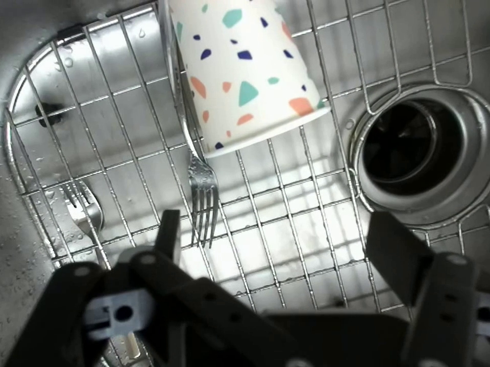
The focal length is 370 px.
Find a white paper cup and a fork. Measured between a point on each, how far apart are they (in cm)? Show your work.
White paper cup: at (253, 89), depth ≈ 21.6 cm
Fork: at (203, 184), depth ≈ 31.1 cm
Gap across the image ≈ 6.1 cm
Depth gap = 31.1 - 21.6 = 9.5 cm
Straight-line distance = √(gap across the image² + depth gap²) = √(6.1² + 9.5²) = 11.3 cm
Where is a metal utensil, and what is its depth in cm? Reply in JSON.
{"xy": [86, 212], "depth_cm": 31.6}
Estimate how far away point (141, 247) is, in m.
0.338
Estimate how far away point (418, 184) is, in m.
0.363
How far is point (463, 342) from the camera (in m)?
0.075
